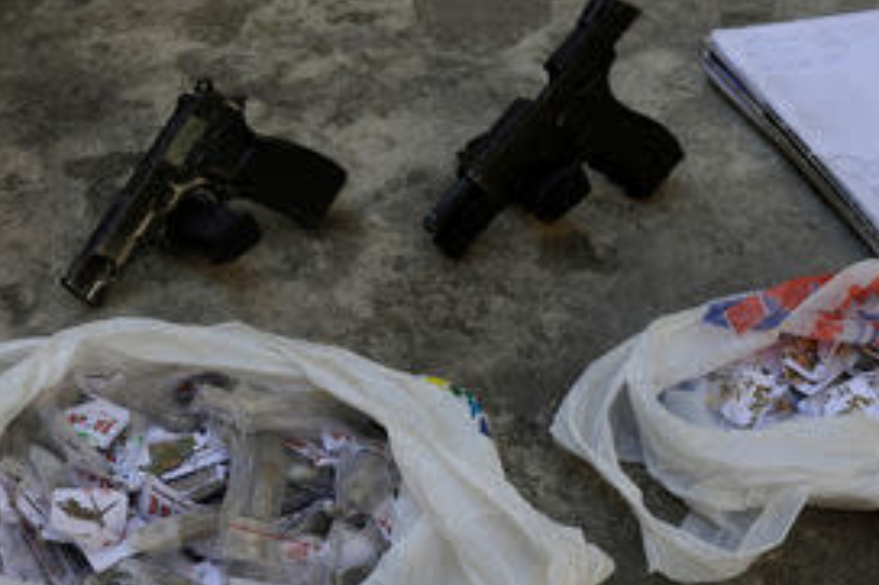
- I'd like to know the distance between the black pistol @ (205,189) and the surface at (848,124).
[A] 72 cm
[B] 28 cm
[C] 116 cm
[D] 45 cm
- D
- Check whether the distance from the camera to the pistol grip @ (289,179) exceeds 200 cm.
[A] No
[B] Yes
- A
- Which is closer to where the photo was taken from, the black pistol @ (205,189) or the plastic bag handle @ (660,534)?
[A] the plastic bag handle
[B] the black pistol
- A
- Looking at this photo, what's the depth of the pile of small packets @ (195,505)?
[A] 170 cm
[B] 81 cm
- B
- Distance from camera to the surface at (741,82): does it exceed 150 cm?
[A] Yes
[B] No
- B
- Tell me which of the surface at (221,538) and the surface at (848,124) is more distant from the lens.
[A] the surface at (221,538)
[B] the surface at (848,124)
- B
